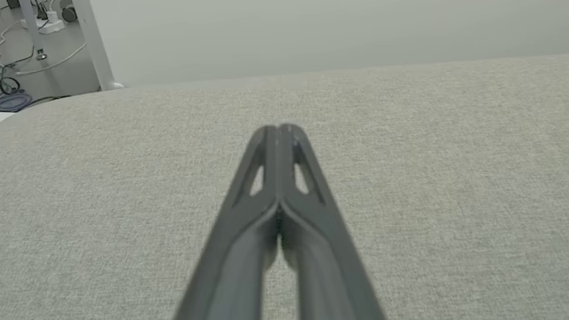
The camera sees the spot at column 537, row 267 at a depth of 10 inches.
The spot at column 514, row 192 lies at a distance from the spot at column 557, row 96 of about 6 inches.
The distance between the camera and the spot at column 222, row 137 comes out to 15 inches.
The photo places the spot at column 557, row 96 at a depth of 15 inches.
